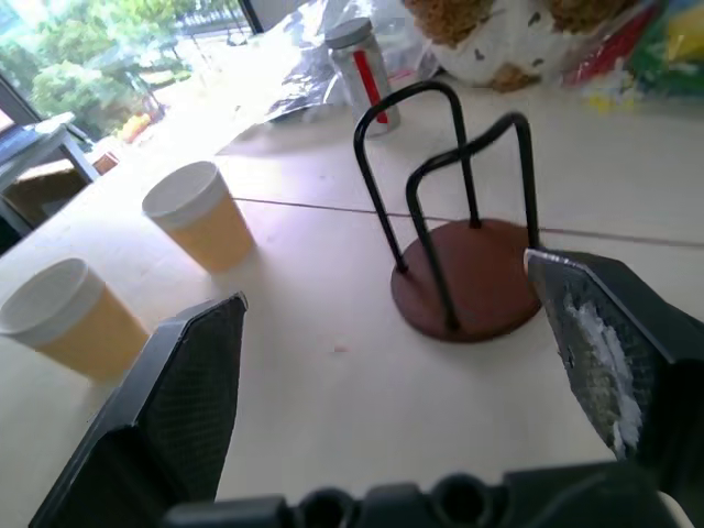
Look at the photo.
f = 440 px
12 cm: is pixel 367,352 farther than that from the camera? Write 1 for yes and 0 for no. 1
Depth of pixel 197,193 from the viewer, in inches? ~13.4 in
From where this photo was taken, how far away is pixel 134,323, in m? ~0.360 m
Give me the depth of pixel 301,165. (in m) ~0.475 m
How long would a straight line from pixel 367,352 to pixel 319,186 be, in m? ~0.217 m
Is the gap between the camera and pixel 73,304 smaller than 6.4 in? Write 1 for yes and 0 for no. 0
